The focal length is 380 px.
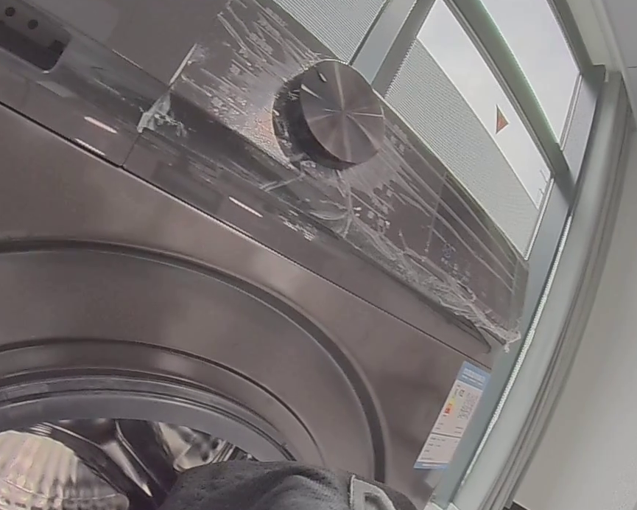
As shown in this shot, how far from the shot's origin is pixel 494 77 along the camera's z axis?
4.840 ft

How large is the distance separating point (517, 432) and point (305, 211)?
1973 millimetres

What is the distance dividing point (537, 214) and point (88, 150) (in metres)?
2.174

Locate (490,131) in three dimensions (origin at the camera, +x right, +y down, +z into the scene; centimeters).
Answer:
(72.3, -53.4, 151.0)

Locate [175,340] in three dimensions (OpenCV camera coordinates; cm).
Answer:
(-7.7, 4.5, 19.5)

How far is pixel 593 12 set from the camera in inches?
66.74

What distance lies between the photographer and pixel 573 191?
188.9cm

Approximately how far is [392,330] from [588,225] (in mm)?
2102

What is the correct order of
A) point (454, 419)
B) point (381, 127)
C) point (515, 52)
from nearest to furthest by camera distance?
point (381, 127)
point (454, 419)
point (515, 52)

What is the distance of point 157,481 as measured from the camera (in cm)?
48.5

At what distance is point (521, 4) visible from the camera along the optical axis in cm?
154.0

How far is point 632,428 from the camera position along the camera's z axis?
5.161 ft

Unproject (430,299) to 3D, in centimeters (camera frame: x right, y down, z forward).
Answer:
(8.5, 3.3, 28.3)

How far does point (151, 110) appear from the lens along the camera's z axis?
0.519 feet

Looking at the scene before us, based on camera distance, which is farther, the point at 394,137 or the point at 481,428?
the point at 481,428

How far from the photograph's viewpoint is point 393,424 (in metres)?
0.290

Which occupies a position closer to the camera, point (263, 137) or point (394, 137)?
point (263, 137)

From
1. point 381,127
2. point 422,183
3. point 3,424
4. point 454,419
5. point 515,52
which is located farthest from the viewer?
point 515,52

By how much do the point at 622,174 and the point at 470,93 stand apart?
156.9cm

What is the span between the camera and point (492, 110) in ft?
4.914

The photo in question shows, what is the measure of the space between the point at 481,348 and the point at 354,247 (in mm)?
199

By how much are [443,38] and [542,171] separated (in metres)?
1.012

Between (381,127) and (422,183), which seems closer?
(381,127)
